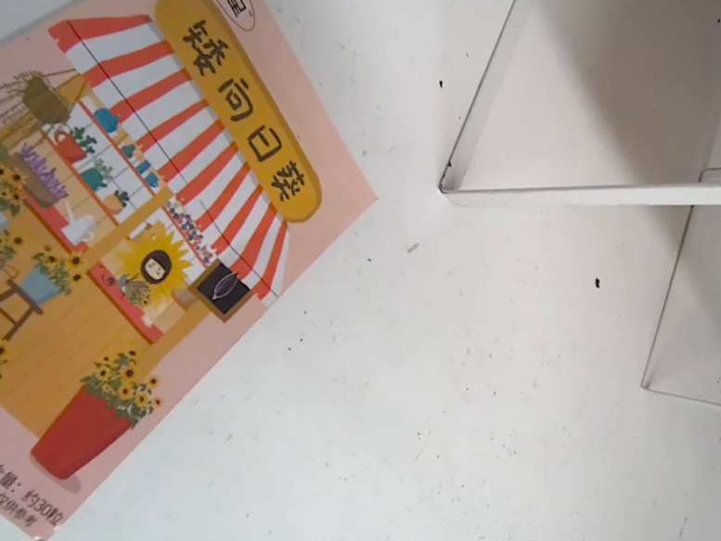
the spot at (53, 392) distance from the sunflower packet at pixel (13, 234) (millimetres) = 48
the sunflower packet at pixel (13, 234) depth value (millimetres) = 213
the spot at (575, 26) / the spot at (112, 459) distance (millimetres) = 345
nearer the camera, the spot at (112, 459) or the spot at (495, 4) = spot at (112, 459)
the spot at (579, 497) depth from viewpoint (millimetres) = 433
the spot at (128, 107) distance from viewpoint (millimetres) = 232
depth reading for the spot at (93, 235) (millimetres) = 226
